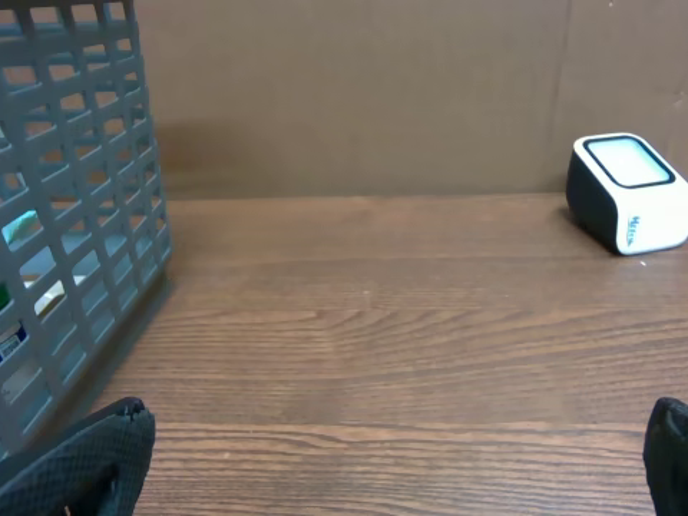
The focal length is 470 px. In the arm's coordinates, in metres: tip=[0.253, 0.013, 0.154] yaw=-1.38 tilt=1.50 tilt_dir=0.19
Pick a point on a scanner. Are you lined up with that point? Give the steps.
Scanner: at (629, 194)
Where the gripper would land if lowered vertically: below the picture
Gap right in the picture ≈ 0.230 m
Gap up in the picture ≈ 0.354 m
Picture right, in the arm's axes = (cos(yaw), sin(yaw)) = (cos(-1.38), sin(-1.38)) = (0.190, -0.982)
Picture up, in the arm's axes = (-sin(yaw), cos(yaw)) = (0.982, 0.190)
Move = gap right × picture right + gap up × picture up = 0.230 × (0.190, -0.982) + 0.354 × (0.982, 0.190) = (0.391, -0.159) m
Goal = tip + move = (0.253, 0.013) + (0.391, -0.159) = (0.644, -0.146) m
Length of the move = √(0.391² + (-0.159)²) = 0.422 m
Lined up (within 0.02 m)? 0.422 ≥ 0.02, so no
